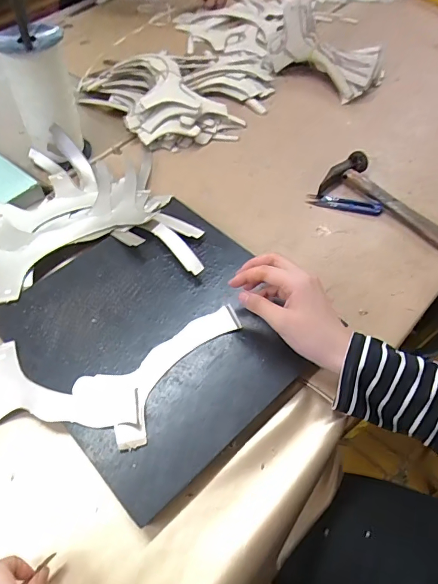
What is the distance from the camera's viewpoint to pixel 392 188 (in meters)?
0.631

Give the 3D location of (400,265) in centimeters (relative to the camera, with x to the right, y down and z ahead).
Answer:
(23.0, -3.1, 55.1)

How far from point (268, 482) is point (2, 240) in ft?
1.439

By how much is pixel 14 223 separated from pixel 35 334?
18.7cm

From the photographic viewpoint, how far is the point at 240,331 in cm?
46.4

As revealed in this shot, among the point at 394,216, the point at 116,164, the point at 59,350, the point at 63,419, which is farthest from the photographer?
the point at 116,164

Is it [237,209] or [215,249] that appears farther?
[237,209]

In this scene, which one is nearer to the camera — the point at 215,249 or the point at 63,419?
the point at 63,419

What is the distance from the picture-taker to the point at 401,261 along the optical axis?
1.829ft

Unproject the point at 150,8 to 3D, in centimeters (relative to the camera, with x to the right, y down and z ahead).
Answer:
(-16.6, -67.3, 103.5)

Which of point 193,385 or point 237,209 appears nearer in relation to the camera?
point 193,385

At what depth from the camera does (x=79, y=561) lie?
1.125 ft

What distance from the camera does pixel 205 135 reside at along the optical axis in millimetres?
713

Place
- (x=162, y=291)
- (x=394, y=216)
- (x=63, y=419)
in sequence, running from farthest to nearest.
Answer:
(x=394, y=216), (x=162, y=291), (x=63, y=419)

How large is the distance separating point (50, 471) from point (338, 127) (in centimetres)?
67.8

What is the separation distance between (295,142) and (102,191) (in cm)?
33.0

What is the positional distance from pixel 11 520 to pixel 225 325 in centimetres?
28.8

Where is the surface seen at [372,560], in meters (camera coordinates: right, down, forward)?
(0.170, 0.299, 0.454)

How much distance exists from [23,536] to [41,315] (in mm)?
229

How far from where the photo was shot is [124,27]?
109.4cm

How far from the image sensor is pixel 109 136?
744mm

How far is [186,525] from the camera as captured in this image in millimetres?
367

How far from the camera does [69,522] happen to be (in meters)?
0.363
